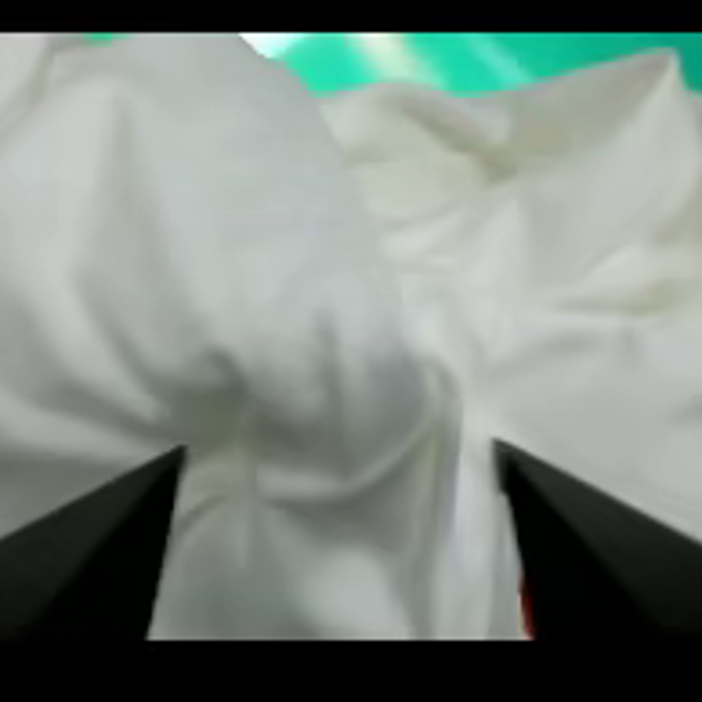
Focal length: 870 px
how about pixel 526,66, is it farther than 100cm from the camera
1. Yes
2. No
2. No
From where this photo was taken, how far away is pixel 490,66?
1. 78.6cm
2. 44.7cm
2. 44.7cm
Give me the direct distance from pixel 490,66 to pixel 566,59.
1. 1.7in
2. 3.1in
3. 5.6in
1. 1.7in
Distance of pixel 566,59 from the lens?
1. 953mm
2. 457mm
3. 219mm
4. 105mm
2. 457mm
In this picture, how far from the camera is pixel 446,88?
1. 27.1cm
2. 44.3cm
2. 44.3cm
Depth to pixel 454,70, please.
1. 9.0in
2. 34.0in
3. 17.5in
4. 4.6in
3. 17.5in
